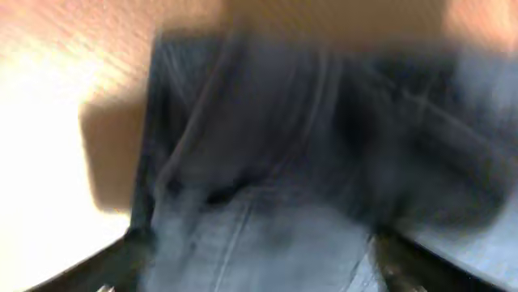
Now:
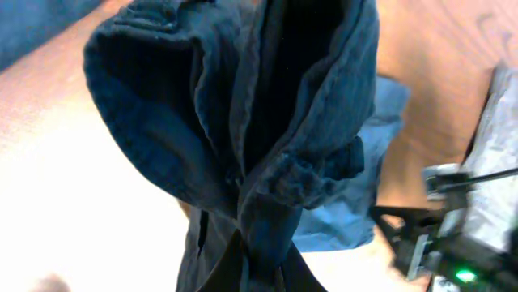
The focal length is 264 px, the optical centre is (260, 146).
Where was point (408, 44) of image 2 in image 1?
out of view
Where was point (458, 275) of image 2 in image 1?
out of view
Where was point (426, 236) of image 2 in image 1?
out of view
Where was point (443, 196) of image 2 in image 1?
out of view
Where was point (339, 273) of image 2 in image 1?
out of view
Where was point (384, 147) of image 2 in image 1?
out of view
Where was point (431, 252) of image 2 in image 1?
out of view
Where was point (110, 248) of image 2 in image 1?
out of view
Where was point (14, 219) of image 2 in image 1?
out of view
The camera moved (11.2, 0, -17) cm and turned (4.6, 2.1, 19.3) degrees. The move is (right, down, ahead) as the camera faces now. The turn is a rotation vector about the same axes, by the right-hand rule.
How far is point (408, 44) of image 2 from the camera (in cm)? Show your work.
Match in image 1: out of view, so can't triangulate
Depth: about 40.1 cm
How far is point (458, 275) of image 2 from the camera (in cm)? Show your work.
Match in image 1: out of view, so can't triangulate
Depth: about 26.8 cm
